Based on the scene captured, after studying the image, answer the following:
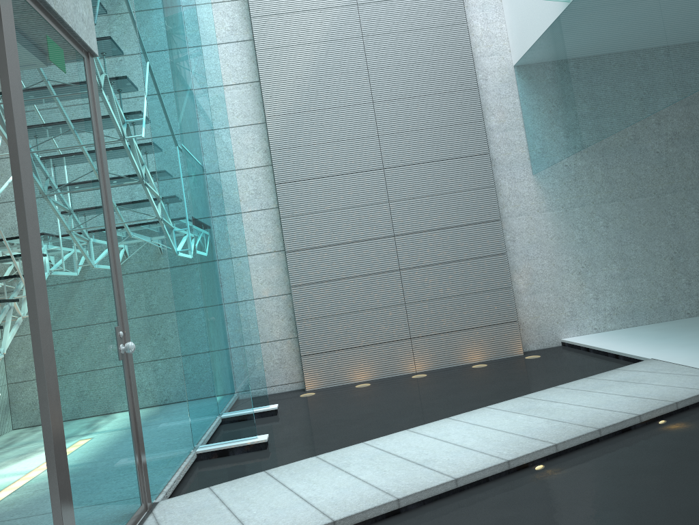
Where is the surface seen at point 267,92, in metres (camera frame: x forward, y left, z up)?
(5.52, 0.74, 1.36)

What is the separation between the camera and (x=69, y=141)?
2355 millimetres

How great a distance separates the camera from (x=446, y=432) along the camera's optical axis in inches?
123

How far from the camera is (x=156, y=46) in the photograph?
376 cm

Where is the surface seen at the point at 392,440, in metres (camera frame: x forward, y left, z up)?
(3.12, -0.22, -1.02)

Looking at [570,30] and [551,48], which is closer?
[570,30]

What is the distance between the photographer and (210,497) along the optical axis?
2662 millimetres

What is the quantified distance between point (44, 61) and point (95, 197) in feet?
1.92

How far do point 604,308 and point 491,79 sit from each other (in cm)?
243

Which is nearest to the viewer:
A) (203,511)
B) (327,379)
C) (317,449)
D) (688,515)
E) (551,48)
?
(688,515)

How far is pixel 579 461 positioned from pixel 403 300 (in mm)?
2940

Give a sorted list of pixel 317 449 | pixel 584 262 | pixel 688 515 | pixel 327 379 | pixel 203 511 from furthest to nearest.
pixel 584 262
pixel 327 379
pixel 317 449
pixel 203 511
pixel 688 515

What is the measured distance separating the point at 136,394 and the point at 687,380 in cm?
294

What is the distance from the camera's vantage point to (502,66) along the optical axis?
5851 millimetres

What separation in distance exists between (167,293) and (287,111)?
252 cm

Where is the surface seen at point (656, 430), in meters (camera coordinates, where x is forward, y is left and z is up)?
(2.82, -1.43, -0.88)

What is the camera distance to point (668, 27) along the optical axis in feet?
11.3

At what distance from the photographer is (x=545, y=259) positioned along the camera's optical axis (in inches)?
226

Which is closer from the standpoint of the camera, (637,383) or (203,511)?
(203,511)

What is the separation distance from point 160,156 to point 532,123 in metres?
3.47

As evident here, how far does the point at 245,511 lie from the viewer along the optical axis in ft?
7.93

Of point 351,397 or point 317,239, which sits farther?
point 317,239

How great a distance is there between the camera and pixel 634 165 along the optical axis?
5.85 metres
